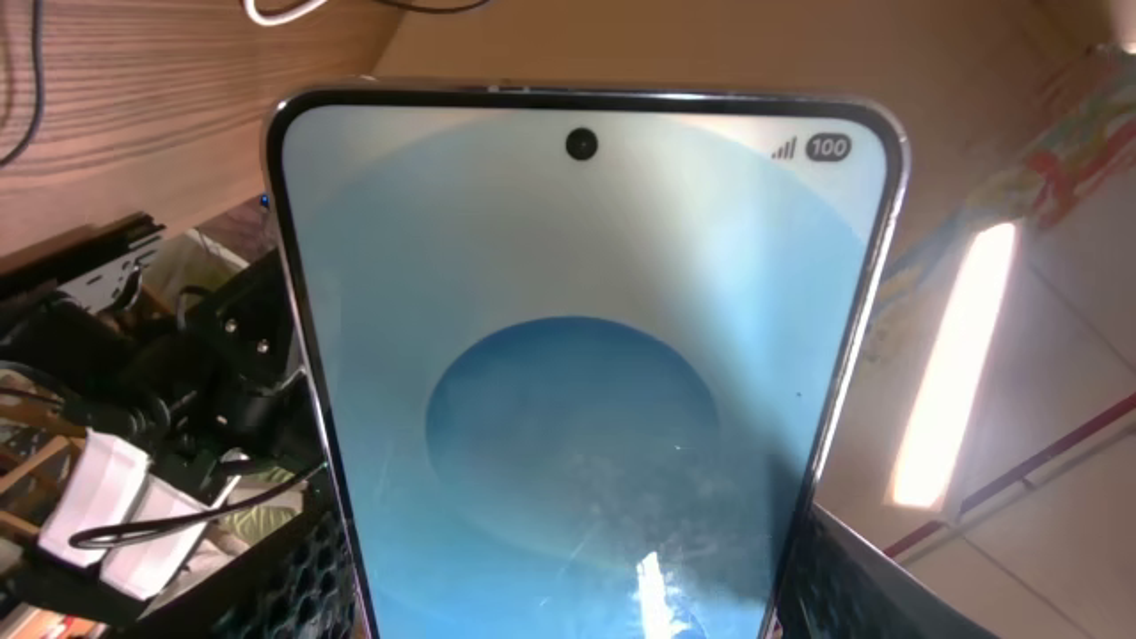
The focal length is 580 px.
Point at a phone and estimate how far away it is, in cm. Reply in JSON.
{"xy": [586, 258], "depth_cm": 6.7}
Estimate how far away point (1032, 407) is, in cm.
228.5
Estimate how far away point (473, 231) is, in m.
0.066
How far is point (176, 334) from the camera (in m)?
0.453
